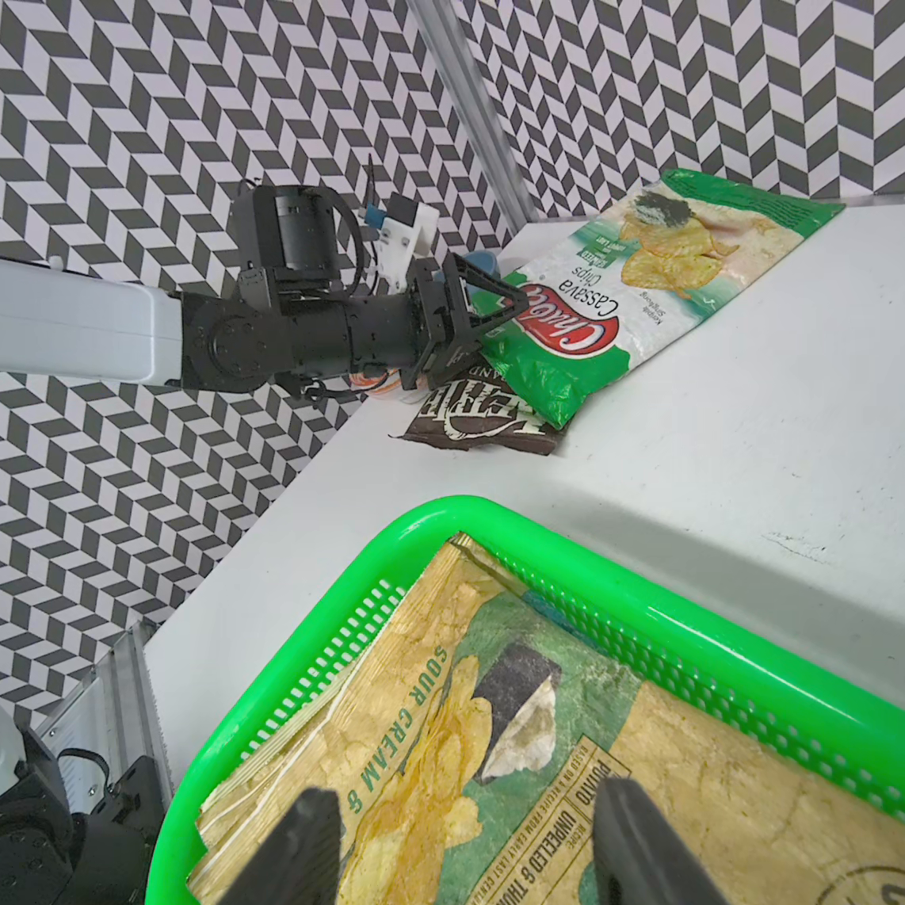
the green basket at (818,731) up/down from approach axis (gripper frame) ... 5.4 cm down
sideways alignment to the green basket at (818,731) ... 12.6 cm to the right
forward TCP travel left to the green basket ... 6.2 cm
